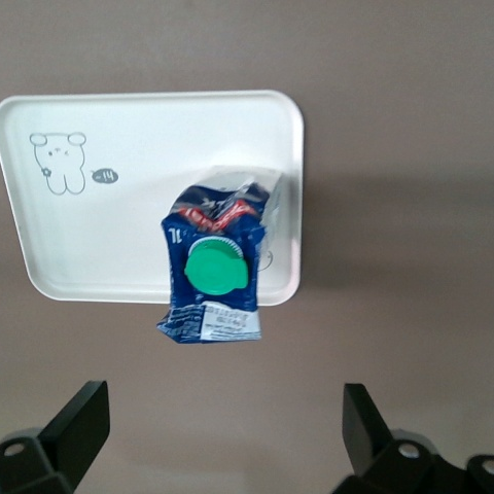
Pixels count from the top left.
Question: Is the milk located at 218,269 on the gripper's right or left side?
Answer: left

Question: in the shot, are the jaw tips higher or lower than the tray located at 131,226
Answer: lower

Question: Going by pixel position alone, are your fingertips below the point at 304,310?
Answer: yes

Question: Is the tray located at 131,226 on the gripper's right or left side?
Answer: left

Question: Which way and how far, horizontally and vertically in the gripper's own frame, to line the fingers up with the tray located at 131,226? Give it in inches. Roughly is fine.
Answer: left by 5 inches; up by 2 inches

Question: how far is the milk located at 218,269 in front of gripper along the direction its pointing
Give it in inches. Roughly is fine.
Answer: 4 inches

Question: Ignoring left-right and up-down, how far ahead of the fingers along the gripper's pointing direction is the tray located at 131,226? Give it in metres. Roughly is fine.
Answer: 0.28 metres

